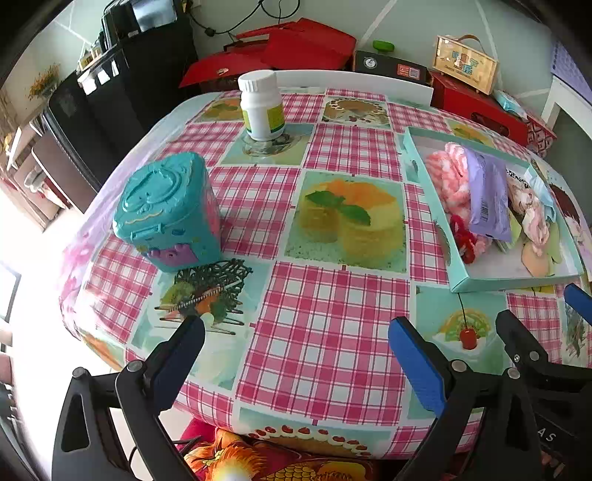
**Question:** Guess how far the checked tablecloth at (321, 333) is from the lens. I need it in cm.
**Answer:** Looking through the camera, the checked tablecloth at (321, 333) is about 16.7 centimetres away.

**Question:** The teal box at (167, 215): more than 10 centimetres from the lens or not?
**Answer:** yes

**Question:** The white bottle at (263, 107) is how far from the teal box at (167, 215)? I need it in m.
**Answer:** Taking depth into account, the teal box at (167, 215) and the white bottle at (263, 107) are 0.209 metres apart.

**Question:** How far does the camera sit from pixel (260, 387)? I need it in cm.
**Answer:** Seen from the camera, pixel (260, 387) lies at a depth of 14.5 centimetres.

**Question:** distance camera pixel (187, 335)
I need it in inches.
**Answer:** Pixel (187, 335) has a depth from the camera of 3.4 inches.

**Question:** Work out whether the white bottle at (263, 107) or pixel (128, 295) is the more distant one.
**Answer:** In this photo, of the white bottle at (263, 107) and pixel (128, 295), the more distant one is the white bottle at (263, 107).

